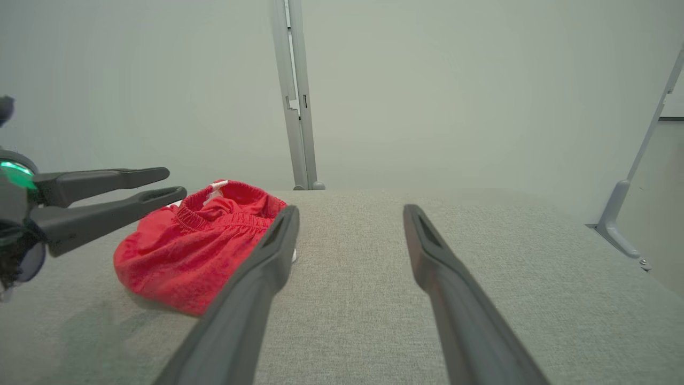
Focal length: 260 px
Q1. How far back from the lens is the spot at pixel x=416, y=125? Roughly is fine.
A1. 73 cm

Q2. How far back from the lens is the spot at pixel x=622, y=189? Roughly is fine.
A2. 75 cm

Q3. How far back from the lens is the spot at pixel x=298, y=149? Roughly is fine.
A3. 78 cm

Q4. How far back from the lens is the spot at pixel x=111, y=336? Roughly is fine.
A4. 23 cm

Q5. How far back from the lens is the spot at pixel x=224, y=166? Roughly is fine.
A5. 81 cm

